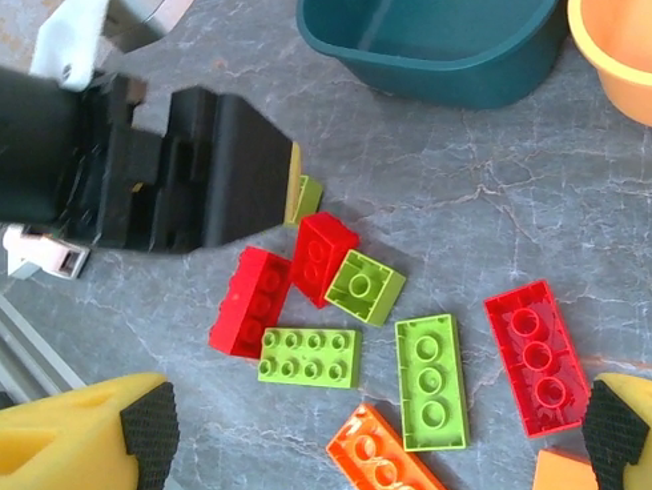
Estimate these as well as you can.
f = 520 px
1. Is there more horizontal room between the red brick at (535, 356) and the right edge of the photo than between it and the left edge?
No.
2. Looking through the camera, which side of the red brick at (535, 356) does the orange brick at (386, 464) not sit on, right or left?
Right.
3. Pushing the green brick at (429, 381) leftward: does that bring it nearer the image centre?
Yes.
